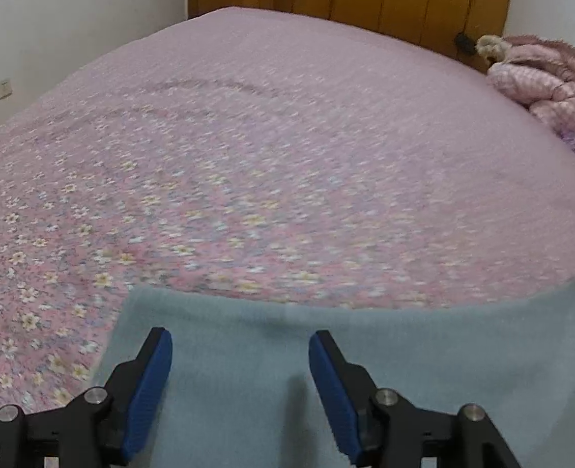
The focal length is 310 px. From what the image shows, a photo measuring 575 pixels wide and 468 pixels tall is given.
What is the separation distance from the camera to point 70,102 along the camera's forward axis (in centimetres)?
30.7

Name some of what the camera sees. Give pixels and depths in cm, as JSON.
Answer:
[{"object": "pink flowered bedspread", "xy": [251, 162], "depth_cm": 25.3}, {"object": "grey-blue fleece pants", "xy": [403, 366], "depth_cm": 15.0}]

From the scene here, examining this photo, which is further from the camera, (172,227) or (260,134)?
(260,134)

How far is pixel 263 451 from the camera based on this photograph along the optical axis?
11.0 cm

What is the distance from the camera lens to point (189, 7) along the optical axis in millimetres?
2697

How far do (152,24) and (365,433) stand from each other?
2963mm

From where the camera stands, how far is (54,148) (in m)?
0.236

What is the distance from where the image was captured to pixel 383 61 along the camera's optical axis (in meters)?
0.654

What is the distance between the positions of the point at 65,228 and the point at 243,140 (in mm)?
171

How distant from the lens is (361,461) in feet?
0.208

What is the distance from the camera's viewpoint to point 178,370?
0.127 m

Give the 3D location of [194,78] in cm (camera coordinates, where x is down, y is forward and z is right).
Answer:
(-21.3, 37.4, -11.9)

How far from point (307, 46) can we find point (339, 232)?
0.577m

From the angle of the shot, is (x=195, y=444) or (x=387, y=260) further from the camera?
(x=387, y=260)

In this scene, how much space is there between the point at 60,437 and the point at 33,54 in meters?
1.903

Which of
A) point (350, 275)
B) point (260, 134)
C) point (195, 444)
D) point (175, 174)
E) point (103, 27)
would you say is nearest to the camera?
point (195, 444)

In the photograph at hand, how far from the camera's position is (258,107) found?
13.03 inches

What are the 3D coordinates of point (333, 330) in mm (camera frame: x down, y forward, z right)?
(50, 158, 25)
